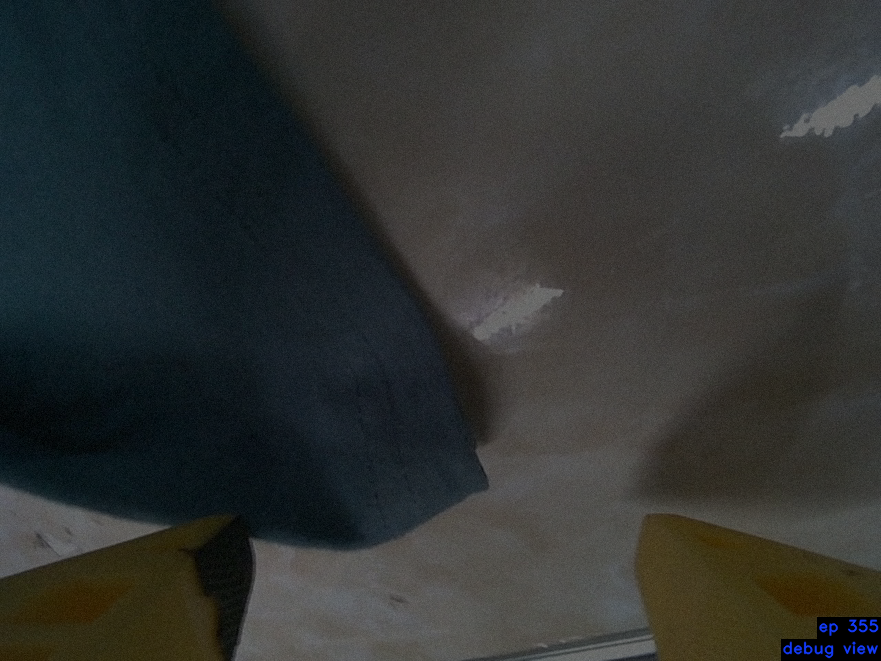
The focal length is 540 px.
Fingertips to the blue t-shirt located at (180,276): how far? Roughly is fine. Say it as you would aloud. sixty-four millimetres
